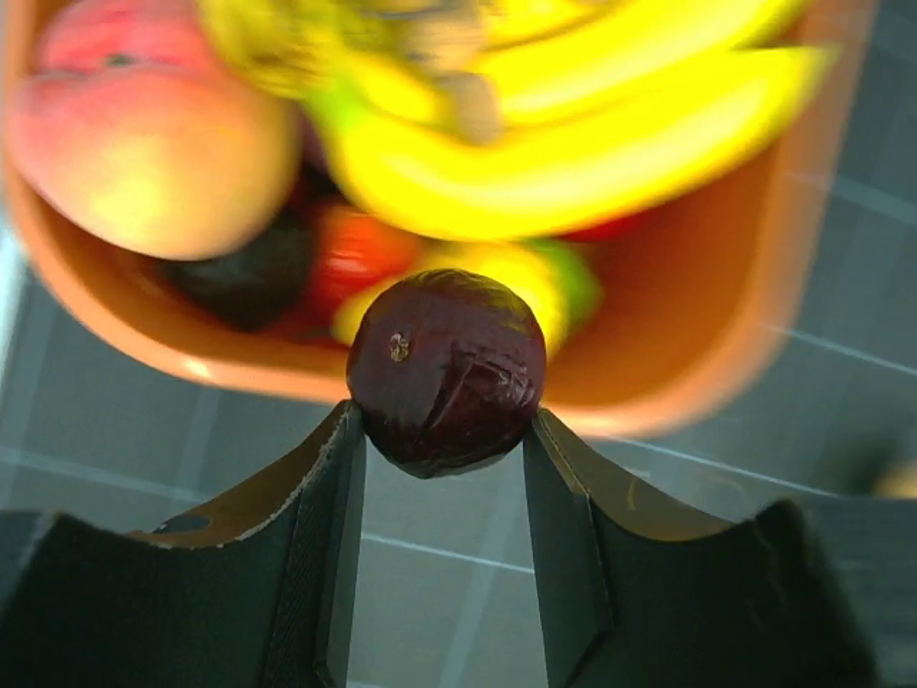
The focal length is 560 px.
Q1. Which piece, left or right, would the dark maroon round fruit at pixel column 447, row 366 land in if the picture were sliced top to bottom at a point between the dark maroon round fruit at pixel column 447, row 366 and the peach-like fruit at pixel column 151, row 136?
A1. right

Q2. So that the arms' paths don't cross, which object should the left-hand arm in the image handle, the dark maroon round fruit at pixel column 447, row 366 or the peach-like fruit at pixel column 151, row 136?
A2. the peach-like fruit

